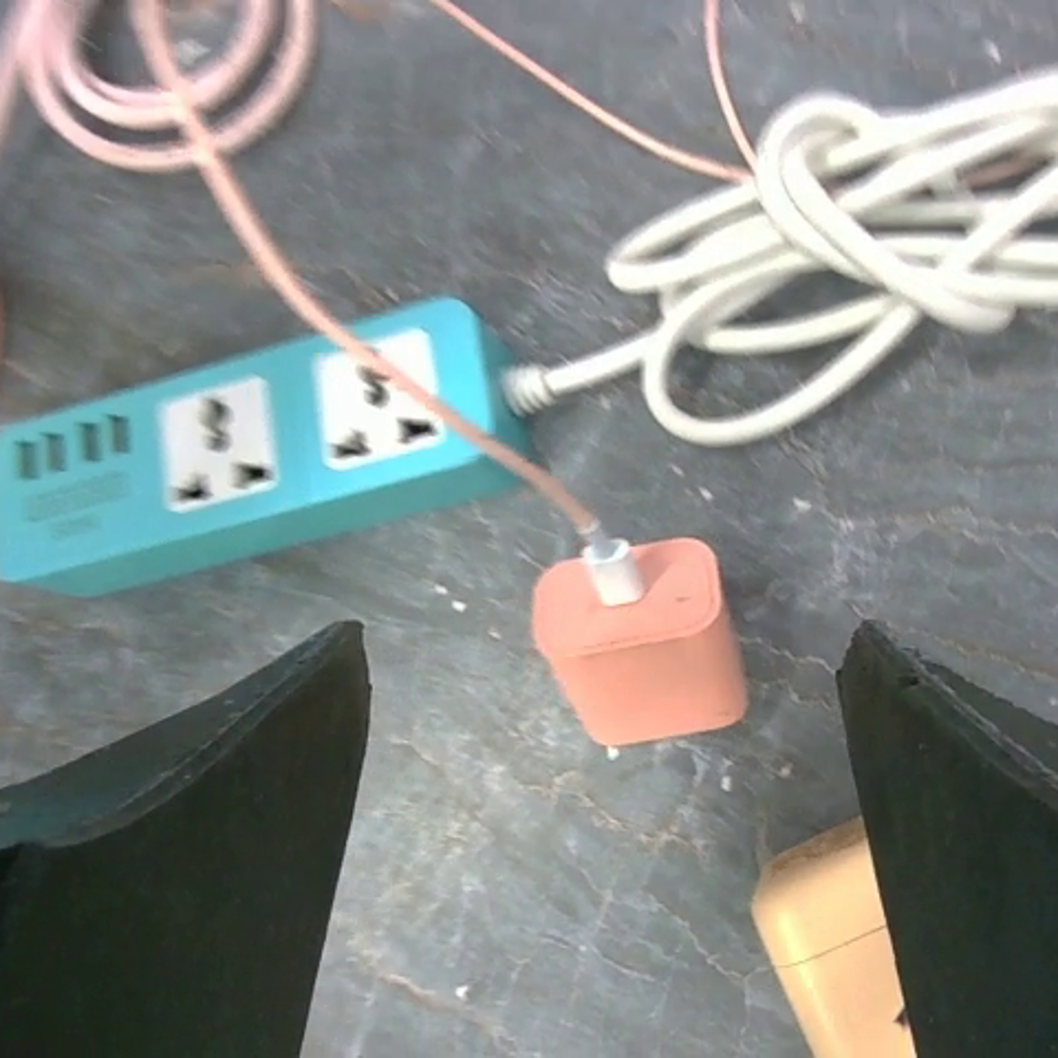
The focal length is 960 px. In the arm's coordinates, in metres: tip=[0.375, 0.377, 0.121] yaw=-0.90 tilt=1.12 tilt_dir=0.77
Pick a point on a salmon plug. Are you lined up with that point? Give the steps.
Salmon plug: pixel (638, 640)
Spot straight below the gripper: (664, 674)
Offset right in the image ≈ -0.005 m
Offset up in the image ≈ 0.007 m
Image right, in the arm's axes = (cos(yaw), sin(yaw)) = (cos(-0.90), sin(-0.90)) = (0.622, -0.783)
Image up, in the arm's axes = (-sin(yaw), cos(yaw)) = (0.783, 0.622)
Move = offset right * image right + offset up * image up = -0.005 * (0.622, -0.783) + 0.007 * (0.783, 0.622) = (0.002, 0.008) m
New position = tip + move = (0.375, 0.377) + (0.002, 0.008) = (0.377, 0.385) m
Distance to move = sqrt(0.002^2 + 0.008^2) = 0.008 m
Lined up (within 0.02 m)? 0.008 < 0.02, so yes
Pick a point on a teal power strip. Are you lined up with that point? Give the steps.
Teal power strip: pixel (247, 441)
Spot straight below the gripper: (664, 674)
Offset right in the image ≈ -0.119 m
Offset up in the image ≈ 0.067 m
Image right, in the arm's axes = (cos(yaw), sin(yaw)) = (cos(-0.90), sin(-0.90)) = (0.622, -0.783)
Image up, in the arm's axes = (-sin(yaw), cos(yaw)) = (0.783, 0.622)
Move = offset right * image right + offset up * image up = -0.119 * (0.622, -0.783) + 0.067 * (0.783, 0.622) = (-0.022, 0.135) m
New position = tip + move = (0.375, 0.377) + (-0.022, 0.135) = (0.353, 0.512) m
Distance to move = sqrt((-0.022)^2 + 0.135^2) = 0.137 m
Lined up (within 0.02 m)? 0.137 >= 0.02, so no
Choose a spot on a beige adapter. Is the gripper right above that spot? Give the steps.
Beige adapter: pixel (818, 951)
Spot straight below the gripper: (664, 674)
Offset right in the image ≈ 0.032 m
Offset up in the image ≈ -0.055 m
Image right, in the arm's axes = (cos(yaw), sin(yaw)) = (cos(-0.90), sin(-0.90)) = (0.622, -0.783)
Image up, in the arm's axes = (-sin(yaw), cos(yaw)) = (0.783, 0.622)
Move = offset right * image right + offset up * image up = 0.032 * (0.622, -0.783) + (-0.055) * (0.783, 0.622) = (-0.023, -0.059) m
New position = tip + move = (0.375, 0.377) + (-0.023, -0.059) = (0.352, 0.318) m
Distance to move = sqrt((-0.023)^2 + (-0.059)^2) = 0.063 m
Lined up (within 0.02 m)? 0.063 >= 0.02, so no
